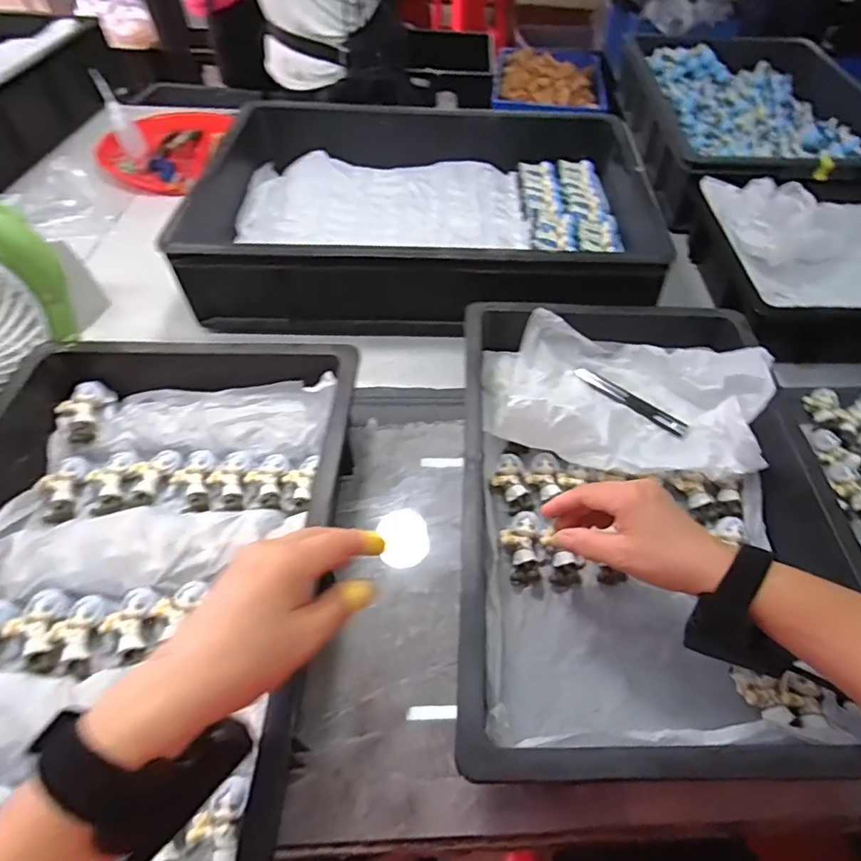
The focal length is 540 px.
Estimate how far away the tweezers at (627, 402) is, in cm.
59.0
